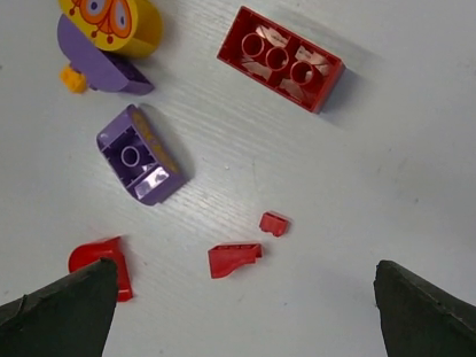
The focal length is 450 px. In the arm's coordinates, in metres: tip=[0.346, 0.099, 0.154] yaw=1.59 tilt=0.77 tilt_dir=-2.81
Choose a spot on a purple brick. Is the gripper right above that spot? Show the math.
Purple brick: at (150, 175)
Where the gripper would land: (320, 210)
Error right in the picture: about -0.108 m
Error up in the picture: about 0.021 m
Picture right, in the arm's axes = (cos(yaw), sin(yaw)) = (cos(1.59), sin(1.59)) = (-0.019, 1.000)
Picture up, in the arm's axes = (-sin(yaw), cos(yaw)) = (-1.000, -0.019)
Move = error right * picture right + error up * picture up = -0.108 * (-0.019, 1.000) + 0.021 * (-1.000, -0.019) = (-0.019, -0.108) m
Target = tip + move = (0.346, 0.099) + (-0.019, -0.108) = (0.327, -0.009) m
Distance to move = sqrt((-0.019)^2 + (-0.108)^2) = 0.110 m
Lined up (within 0.02 m)? 0.110 >= 0.02, so no
